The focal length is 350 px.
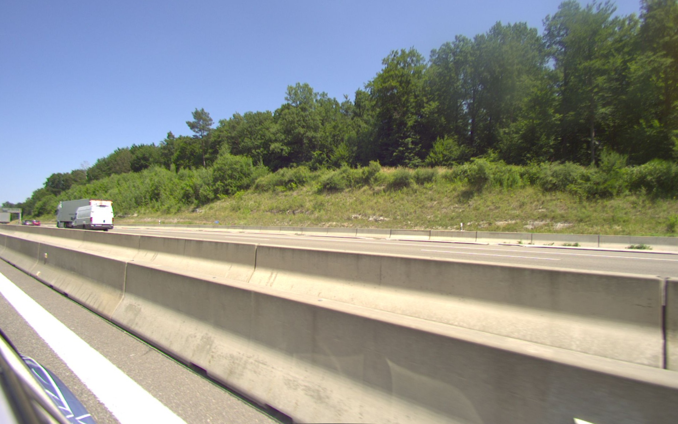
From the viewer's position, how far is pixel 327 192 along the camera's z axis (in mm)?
48024

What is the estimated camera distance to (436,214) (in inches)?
1287

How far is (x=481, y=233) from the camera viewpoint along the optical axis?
25068mm

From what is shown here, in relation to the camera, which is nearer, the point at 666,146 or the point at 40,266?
the point at 40,266

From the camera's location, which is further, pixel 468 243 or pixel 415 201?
pixel 415 201

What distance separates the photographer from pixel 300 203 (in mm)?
48207

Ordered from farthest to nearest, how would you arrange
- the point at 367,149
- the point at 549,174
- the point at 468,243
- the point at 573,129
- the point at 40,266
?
the point at 367,149 → the point at 573,129 → the point at 549,174 → the point at 468,243 → the point at 40,266

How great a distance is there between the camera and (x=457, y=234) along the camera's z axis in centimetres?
2608

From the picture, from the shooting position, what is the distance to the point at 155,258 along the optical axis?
9990 mm

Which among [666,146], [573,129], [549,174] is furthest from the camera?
[573,129]

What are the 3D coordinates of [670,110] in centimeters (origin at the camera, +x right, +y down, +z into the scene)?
(3096, -892, 3238)

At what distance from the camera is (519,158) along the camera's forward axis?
1725 inches

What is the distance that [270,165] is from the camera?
3046 inches

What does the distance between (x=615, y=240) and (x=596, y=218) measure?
467cm

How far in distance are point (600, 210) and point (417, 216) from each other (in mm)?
14001

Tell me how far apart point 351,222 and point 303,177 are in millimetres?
17260

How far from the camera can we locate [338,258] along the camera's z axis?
13.1 metres

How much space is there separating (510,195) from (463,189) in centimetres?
477

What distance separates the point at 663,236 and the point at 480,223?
11.5 m

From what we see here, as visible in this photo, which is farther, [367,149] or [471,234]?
[367,149]

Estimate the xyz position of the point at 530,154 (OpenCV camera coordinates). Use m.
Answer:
(22.47, -6.20, 40.17)

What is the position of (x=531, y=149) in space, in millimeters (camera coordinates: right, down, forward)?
(22946, -6878, 40904)

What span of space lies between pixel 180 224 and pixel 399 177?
40935 millimetres
